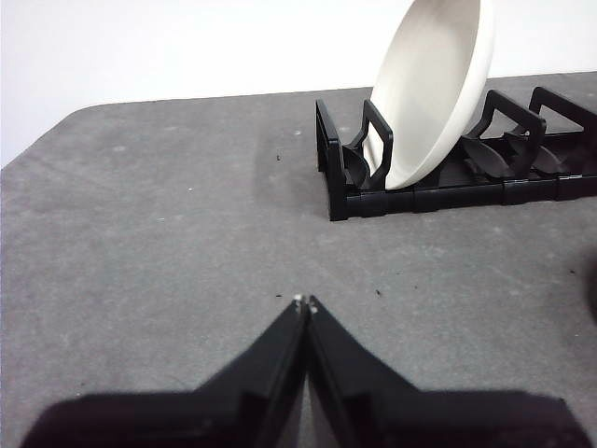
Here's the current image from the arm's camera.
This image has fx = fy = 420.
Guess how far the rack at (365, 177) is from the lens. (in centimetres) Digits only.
41.1

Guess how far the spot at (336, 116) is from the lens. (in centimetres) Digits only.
62.7

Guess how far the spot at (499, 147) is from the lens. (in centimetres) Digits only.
47.4

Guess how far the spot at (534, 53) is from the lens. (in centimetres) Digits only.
74.2

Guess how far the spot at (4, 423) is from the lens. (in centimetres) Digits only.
23.5

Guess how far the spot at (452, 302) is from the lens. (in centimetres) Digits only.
29.5

